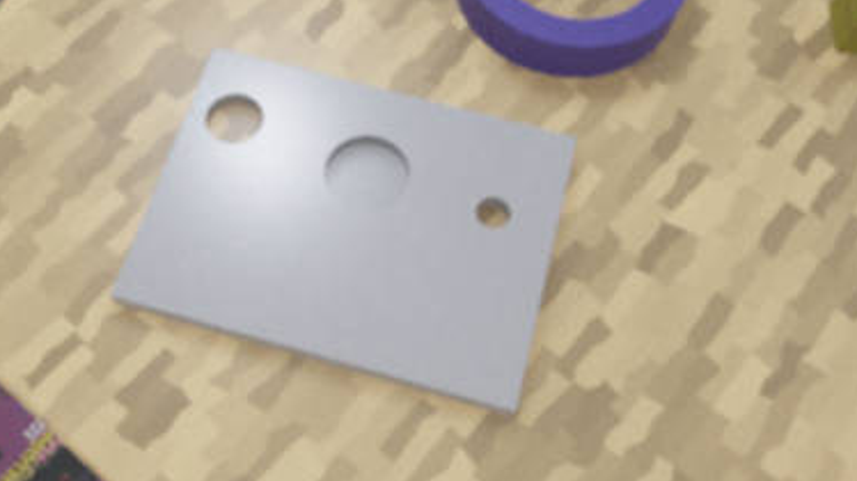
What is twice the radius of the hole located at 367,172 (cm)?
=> 3.6 cm
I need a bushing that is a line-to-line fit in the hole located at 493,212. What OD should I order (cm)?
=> 1.4 cm
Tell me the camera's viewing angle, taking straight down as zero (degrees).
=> 24 deg
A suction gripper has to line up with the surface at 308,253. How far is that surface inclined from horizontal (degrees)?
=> 0 deg
